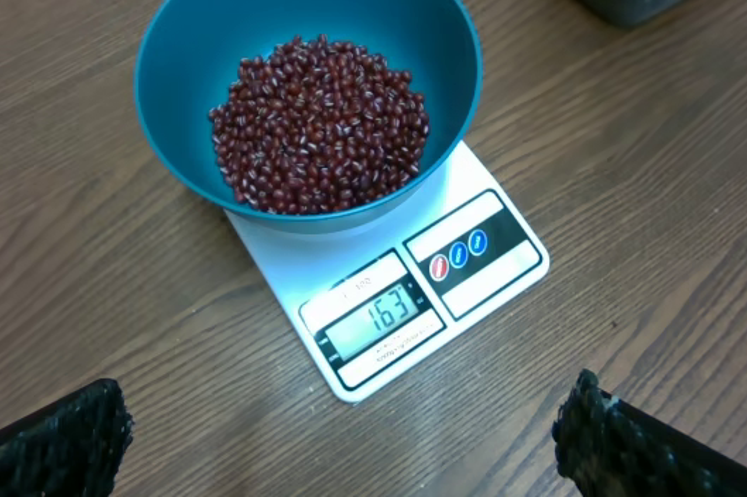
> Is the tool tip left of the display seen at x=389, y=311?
Yes
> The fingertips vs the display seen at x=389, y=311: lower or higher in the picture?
Lower
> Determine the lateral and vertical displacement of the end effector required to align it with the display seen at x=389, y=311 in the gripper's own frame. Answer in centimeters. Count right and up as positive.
(2.2, -7.9)
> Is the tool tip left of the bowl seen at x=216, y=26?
No
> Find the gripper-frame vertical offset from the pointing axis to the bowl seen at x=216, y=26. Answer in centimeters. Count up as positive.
6.9
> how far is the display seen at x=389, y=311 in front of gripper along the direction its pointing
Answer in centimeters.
15.1
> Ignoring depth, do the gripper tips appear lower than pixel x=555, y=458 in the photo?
No
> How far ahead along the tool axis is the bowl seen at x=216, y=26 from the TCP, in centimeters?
22.0
